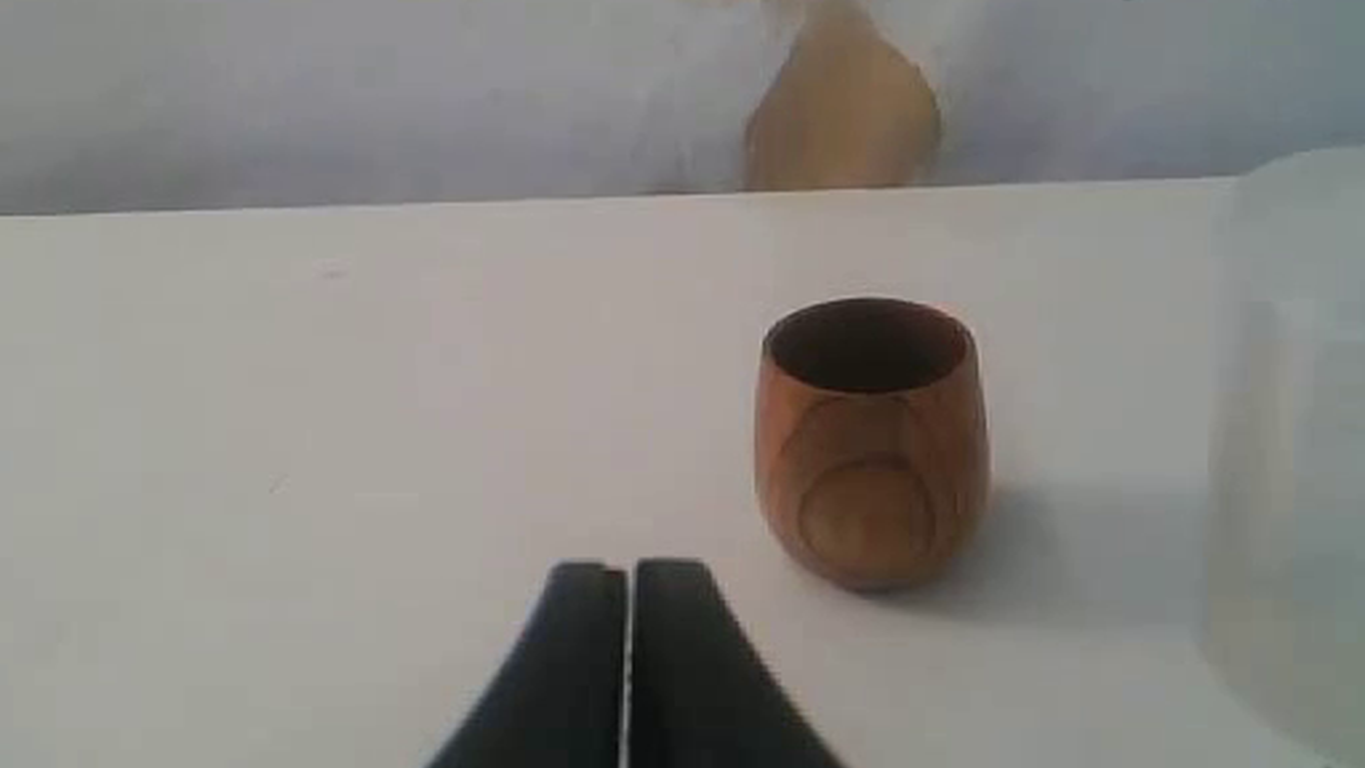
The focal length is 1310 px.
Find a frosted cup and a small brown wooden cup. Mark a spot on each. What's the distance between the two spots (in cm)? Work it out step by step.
Frosted cup: pixel (1337, 545), depth ≈ 41.8 cm
Small brown wooden cup: pixel (867, 425), depth ≈ 38.8 cm
Difference in the image plane ≈ 15.8 cm
Depth difference = 41.8 - 38.8 = 3.0 cm
Total distance = √(difference in the image plane² + depth difference²) = √(15.8² + 3.0²) = 16.1 cm
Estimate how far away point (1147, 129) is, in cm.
73.5
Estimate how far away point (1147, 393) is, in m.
0.52
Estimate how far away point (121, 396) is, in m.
0.58
